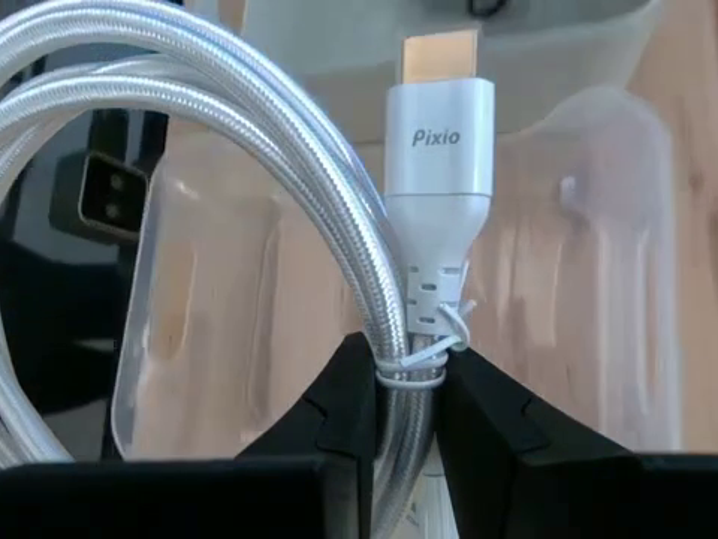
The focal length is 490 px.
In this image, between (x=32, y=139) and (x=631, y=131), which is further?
(x=631, y=131)

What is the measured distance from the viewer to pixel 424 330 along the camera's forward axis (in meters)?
0.086

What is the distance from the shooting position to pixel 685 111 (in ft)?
0.705

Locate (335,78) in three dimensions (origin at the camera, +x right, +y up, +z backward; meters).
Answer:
(-0.013, 0.111, -0.282)

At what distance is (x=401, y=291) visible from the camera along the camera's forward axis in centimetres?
8.7

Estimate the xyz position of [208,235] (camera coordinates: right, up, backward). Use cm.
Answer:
(-9.3, 2.1, -30.2)

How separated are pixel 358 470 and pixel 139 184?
299 millimetres

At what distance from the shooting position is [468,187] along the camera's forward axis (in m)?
0.081

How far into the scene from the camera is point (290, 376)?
261 millimetres

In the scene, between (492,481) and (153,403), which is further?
(153,403)

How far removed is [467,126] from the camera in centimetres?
8.1

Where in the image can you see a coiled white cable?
(317, 162)

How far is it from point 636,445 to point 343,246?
0.584 ft

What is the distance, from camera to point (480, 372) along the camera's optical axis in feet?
0.272

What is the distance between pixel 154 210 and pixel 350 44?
0.163 metres

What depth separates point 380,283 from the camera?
0.278 feet

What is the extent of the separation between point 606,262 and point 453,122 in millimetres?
165

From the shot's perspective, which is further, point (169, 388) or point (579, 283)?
point (169, 388)
